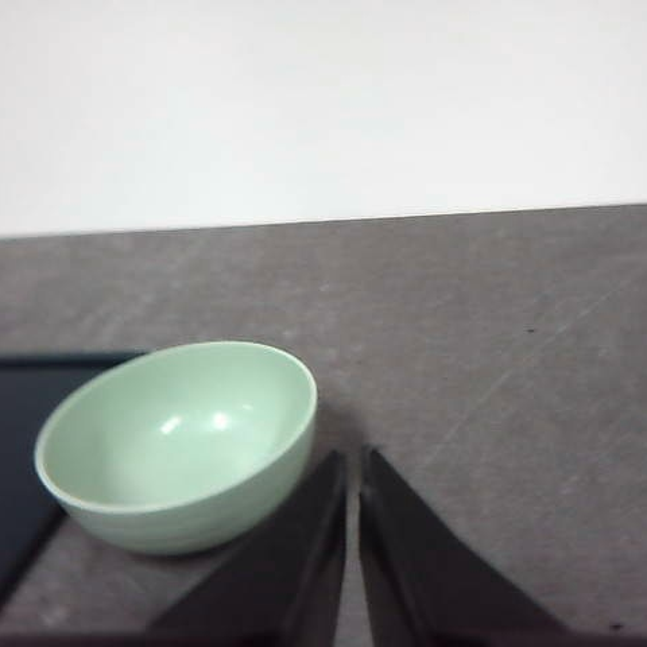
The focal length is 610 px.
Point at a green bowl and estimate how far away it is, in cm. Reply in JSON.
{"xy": [177, 442], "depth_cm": 36.6}
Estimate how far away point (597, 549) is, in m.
0.28
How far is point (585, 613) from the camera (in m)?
0.25
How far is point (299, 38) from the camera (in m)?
0.65
